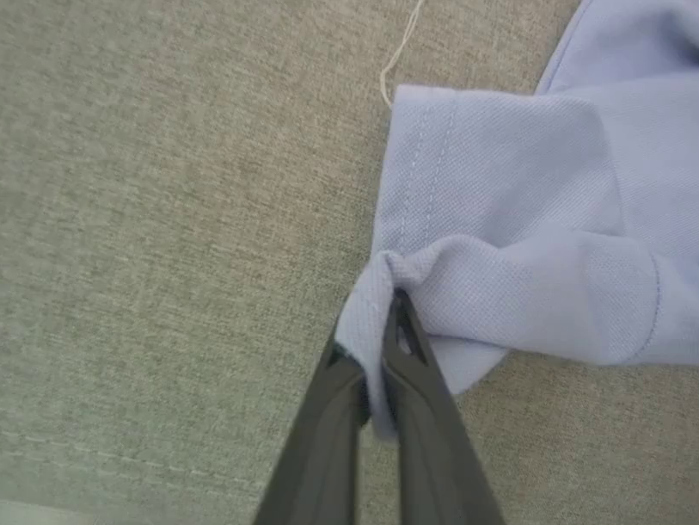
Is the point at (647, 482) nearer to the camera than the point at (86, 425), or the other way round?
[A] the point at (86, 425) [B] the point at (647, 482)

A

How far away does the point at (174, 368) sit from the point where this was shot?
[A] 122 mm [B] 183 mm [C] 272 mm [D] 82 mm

A

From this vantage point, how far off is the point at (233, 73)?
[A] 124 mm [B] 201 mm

A

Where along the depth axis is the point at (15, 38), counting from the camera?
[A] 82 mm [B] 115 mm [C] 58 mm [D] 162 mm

B

